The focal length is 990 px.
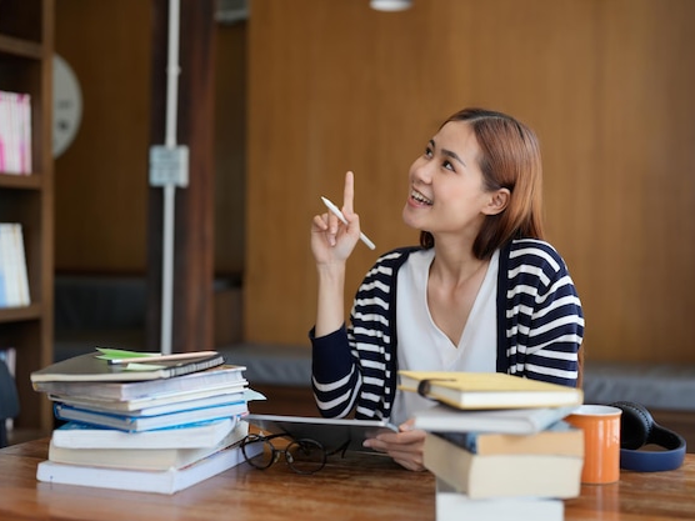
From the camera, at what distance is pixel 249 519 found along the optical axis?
1.36 meters

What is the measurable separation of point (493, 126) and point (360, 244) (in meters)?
2.30

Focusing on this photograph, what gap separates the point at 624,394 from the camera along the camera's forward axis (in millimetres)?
3646

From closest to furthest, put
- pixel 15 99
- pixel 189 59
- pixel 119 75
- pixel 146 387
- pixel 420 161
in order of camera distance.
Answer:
1. pixel 146 387
2. pixel 420 161
3. pixel 15 99
4. pixel 189 59
5. pixel 119 75

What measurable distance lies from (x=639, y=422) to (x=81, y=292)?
12.7 ft

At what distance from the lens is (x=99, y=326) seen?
5074 mm

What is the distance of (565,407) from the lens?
1.34m

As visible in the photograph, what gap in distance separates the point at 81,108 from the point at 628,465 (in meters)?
4.61

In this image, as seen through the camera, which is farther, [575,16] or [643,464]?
[575,16]

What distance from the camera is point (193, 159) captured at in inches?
157

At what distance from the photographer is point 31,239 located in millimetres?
3457

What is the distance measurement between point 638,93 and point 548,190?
0.54 m

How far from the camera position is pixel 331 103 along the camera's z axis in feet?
14.7

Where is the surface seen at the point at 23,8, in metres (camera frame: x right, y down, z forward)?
(-1.13, -0.88, 3.45)

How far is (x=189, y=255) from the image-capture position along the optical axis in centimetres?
405

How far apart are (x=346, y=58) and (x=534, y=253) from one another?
99.8 inches

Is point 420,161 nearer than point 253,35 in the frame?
Yes

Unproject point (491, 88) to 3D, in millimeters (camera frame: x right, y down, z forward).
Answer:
(619, -740, 4250)

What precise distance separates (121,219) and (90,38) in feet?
3.44

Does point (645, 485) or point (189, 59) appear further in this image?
point (189, 59)

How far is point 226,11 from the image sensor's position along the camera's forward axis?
5137 mm

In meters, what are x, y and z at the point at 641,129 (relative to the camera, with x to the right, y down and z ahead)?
(1.21, -0.54, 4.08)

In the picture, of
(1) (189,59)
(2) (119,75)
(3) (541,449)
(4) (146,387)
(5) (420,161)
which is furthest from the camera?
(2) (119,75)
